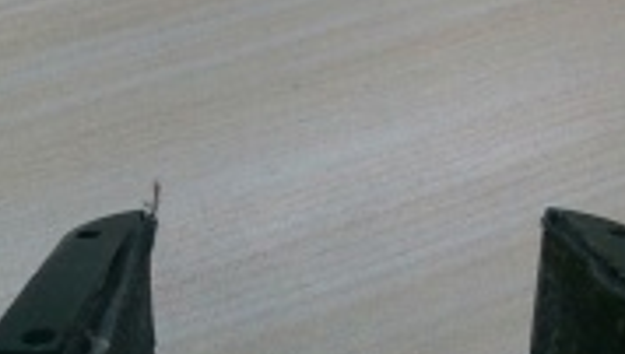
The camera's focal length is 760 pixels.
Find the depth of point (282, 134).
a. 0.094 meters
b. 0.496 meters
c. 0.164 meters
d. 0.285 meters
c
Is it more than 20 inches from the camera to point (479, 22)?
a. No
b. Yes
a
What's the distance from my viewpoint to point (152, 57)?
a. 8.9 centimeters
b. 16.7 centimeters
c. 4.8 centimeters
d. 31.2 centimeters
b
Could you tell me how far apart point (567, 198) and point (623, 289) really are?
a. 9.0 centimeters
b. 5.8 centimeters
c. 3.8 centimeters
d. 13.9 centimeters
a
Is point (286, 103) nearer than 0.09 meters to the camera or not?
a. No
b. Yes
a
